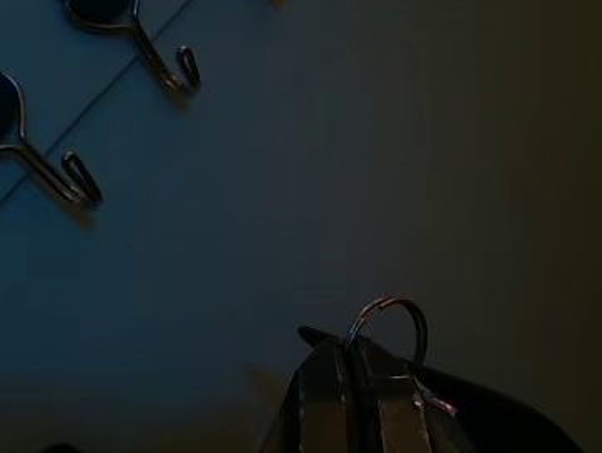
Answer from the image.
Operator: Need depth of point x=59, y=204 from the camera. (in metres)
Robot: 0.160 m.
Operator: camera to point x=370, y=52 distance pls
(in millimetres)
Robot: 211 mm.
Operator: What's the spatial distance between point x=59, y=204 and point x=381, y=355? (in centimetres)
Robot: 9.3 cm.
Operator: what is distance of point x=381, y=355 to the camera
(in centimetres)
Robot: 10.5 cm.
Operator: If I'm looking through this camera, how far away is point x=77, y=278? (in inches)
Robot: 6.5 in.
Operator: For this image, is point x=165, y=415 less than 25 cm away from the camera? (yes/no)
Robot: Yes.
